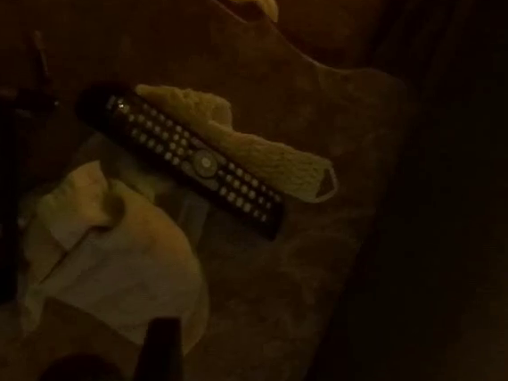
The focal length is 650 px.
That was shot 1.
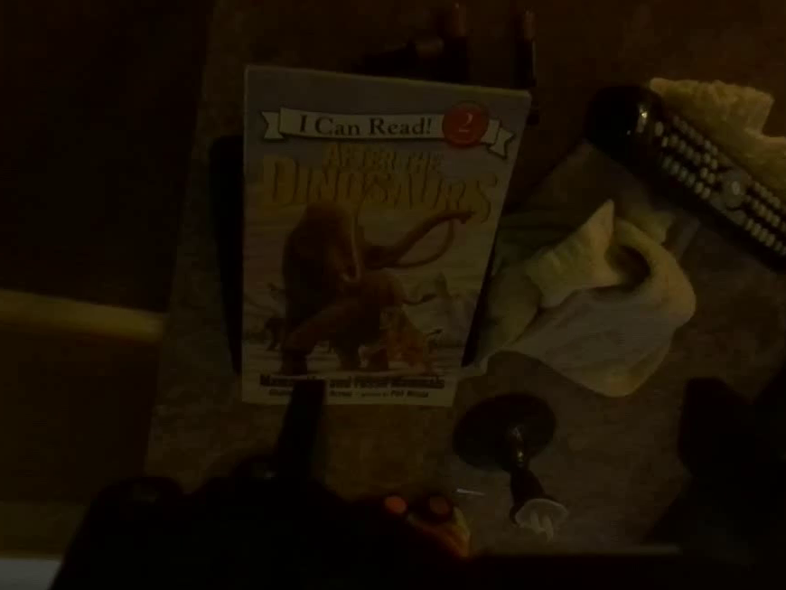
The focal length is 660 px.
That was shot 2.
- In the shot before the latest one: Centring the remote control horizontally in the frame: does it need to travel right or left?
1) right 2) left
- 1
